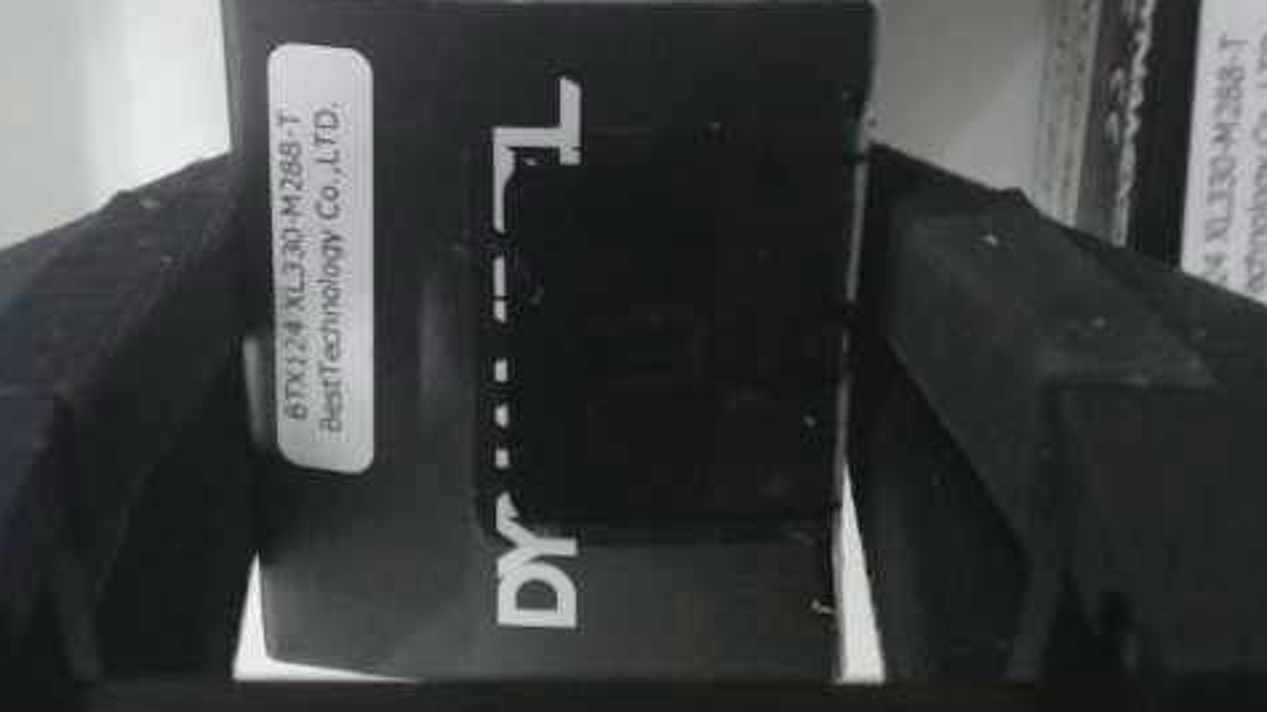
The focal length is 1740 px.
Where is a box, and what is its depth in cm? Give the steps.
Pixel: (550, 97)
Edge pixels: (254, 268), (849, 268)
Span in pixels = 849 - 254 = 595 px
Actual span: about 4.5 cm
Depth = focal length * actual span / span in pixels = 1740 * 4.5 / 595 = 13.2 cm
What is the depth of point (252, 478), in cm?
14.0
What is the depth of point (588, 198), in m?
0.13
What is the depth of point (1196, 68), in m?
0.13
